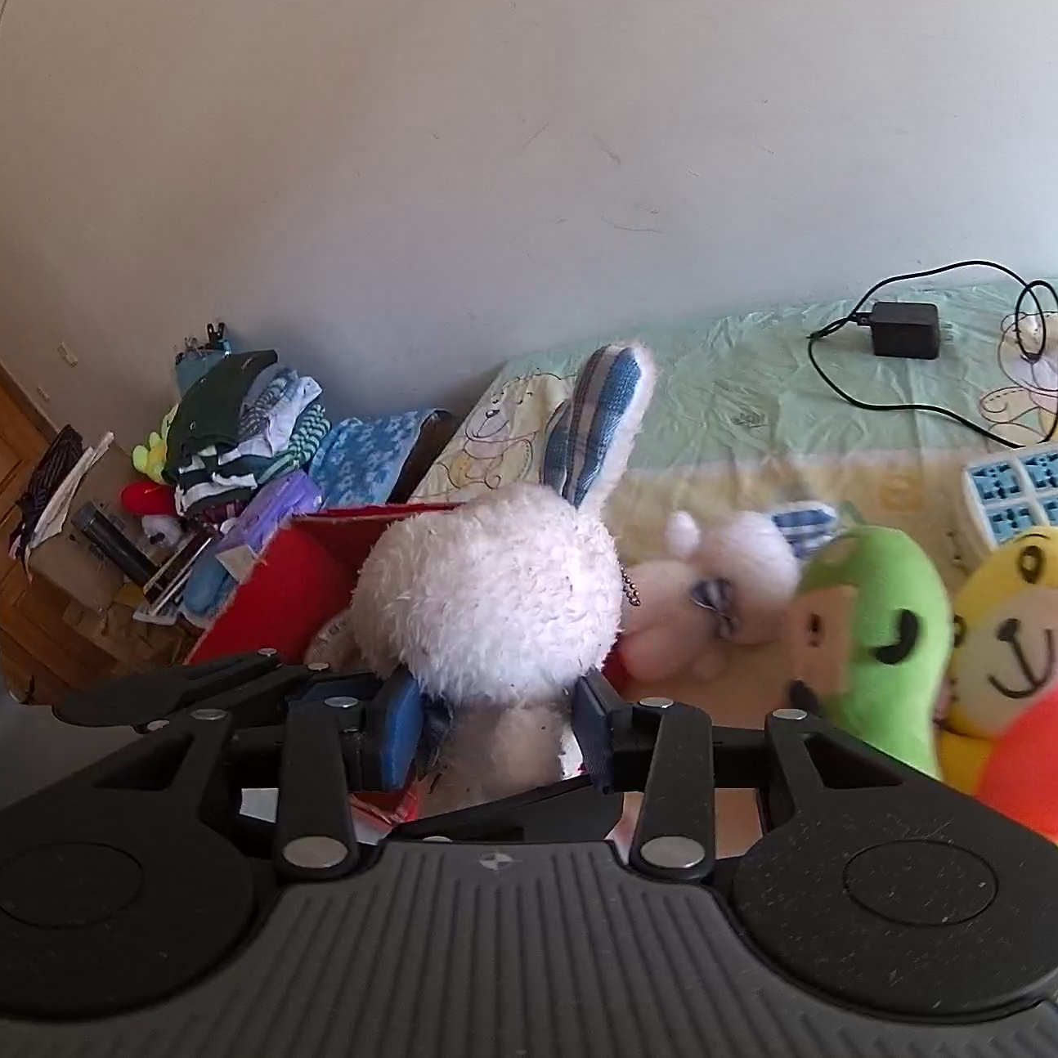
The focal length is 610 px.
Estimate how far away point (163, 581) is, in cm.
97.6
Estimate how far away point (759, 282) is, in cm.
59.2
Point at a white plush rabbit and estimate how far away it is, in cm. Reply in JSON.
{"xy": [498, 598], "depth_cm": 12.1}
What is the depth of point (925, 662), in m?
0.189
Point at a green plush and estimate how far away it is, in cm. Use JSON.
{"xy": [871, 609], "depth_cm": 20.3}
